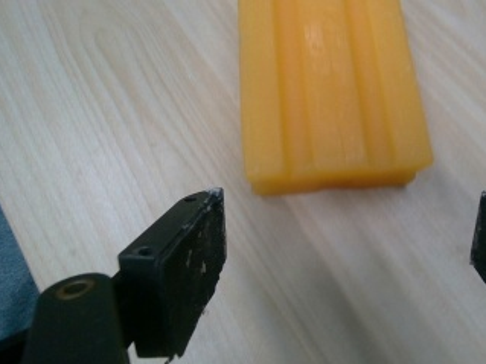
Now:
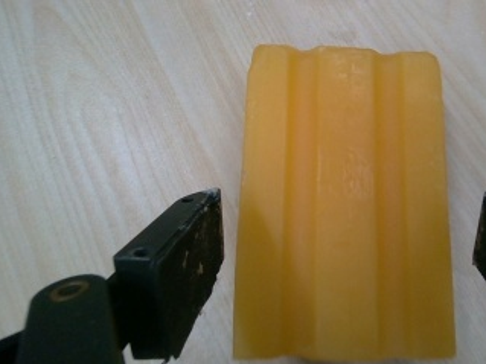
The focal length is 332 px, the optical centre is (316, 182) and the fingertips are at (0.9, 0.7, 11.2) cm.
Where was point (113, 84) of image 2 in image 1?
[120, 15]
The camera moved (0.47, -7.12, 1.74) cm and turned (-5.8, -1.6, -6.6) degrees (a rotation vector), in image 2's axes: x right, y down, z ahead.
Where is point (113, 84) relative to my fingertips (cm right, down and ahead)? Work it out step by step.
Match in image 1: (120, 15)
Lens distortion: small
With the camera's turn undone = (120, 15) rotated by (5.8, 1.6, 6.6) degrees = (144, -49)
Shift in y = -49 − 84 = -133 px
Pixels from centre = -49 − 182 = -231 px
Depth = (focal length × move down − pixels from centre × move ahead) / shift = (332 × (-7.12) − (-231) × 1.74) / (-133) = (-2363.84 − (-401.94)) / (-133) = -1961.9 / (-133) = 14.8 cm
Right of the camera = (x − centre x) × depth / focal length = (113 − 316) × 14.8 / 332 = -9.0 cm
Down from the camera = (y − centre y) × depth / focal length = (84 − 182) × 14.8 / 332 = -4.4 cm
From the fingertips = (right, down, depth) − fingertips = (-9.0, -4.4, 14.8) − (0.9, 0.7, 11.2) = (-9.9, -5.1, 3.6) cm
Would the fingertips close on that exact spot? no
